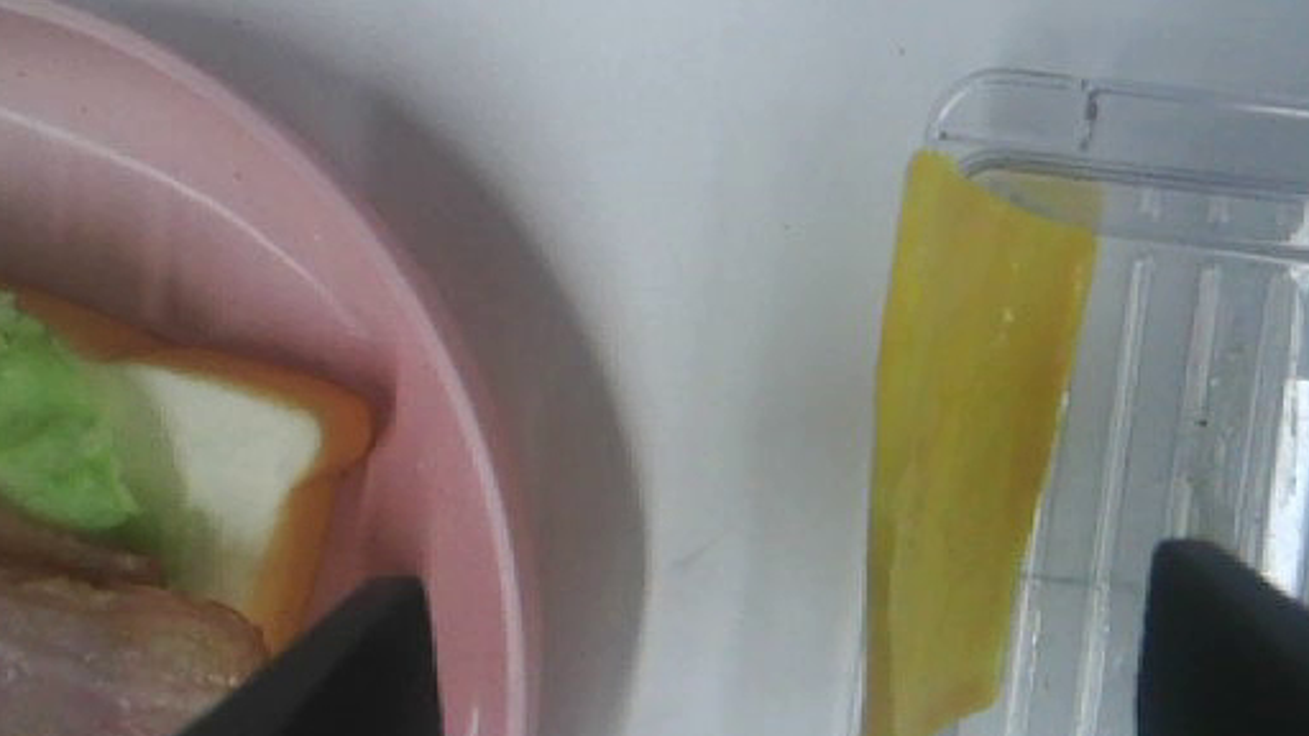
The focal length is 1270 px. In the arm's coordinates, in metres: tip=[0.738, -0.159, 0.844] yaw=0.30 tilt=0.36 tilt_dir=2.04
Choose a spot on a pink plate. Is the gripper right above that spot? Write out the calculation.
Pink plate: at (113, 180)
Where the gripper would land: (787, 497)
Gap right in the image: about -0.113 m
Gap up in the image: about 0.053 m
Image right, in the arm's axes = (cos(yaw), sin(yaw)) = (cos(0.30), sin(0.30)) = (0.955, 0.296)
Image up, in the arm's axes = (-sin(yaw), cos(yaw)) = (-0.296, 0.955)
Move = gap right * image right + gap up * image up = -0.113 * (0.955, 0.296) + 0.053 * (-0.296, 0.955) = (-0.124, 0.017) m
New position = tip + move = (0.738, -0.159) + (-0.124, 0.017) = (0.614, -0.142) m
Length of the move = sqrt((-0.124)^2 + 0.017^2) = 0.125 m
Lined up (within 0.02 m)? 0.125 >= 0.02, so no
